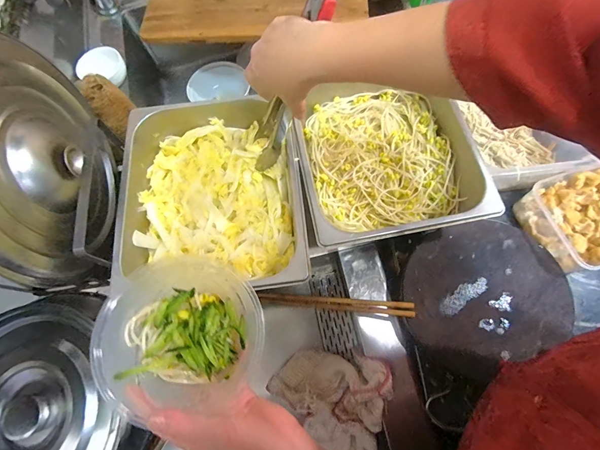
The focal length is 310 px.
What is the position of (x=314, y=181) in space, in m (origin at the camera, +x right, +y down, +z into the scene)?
(0.027, -0.076, 0.546)

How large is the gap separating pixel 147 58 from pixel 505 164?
3.154ft

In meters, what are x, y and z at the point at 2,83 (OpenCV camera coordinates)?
(-0.347, -0.165, 0.376)

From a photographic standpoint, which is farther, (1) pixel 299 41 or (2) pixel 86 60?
(2) pixel 86 60

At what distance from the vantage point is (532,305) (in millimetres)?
469

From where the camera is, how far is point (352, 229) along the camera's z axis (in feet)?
1.65

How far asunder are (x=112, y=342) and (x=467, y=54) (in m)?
0.44

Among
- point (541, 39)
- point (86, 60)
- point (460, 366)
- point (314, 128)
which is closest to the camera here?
point (541, 39)

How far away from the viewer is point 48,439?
42.6 centimetres

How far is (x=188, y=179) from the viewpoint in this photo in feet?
1.78

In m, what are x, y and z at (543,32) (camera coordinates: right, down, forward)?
(0.160, -0.126, 0.199)

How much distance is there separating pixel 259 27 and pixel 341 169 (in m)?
0.43

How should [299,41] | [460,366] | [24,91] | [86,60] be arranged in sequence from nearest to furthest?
[299,41]
[24,91]
[460,366]
[86,60]

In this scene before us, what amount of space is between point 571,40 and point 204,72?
906mm

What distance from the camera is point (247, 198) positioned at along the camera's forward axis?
1.706 feet

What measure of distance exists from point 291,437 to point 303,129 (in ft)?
1.63

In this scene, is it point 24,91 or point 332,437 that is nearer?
point 24,91

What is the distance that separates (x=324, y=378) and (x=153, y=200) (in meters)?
0.40

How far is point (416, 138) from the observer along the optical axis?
0.54 m

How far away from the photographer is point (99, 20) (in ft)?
2.59

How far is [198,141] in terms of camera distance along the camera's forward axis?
1.814ft

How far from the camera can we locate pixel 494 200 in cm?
43.0

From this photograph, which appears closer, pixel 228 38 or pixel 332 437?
pixel 332 437
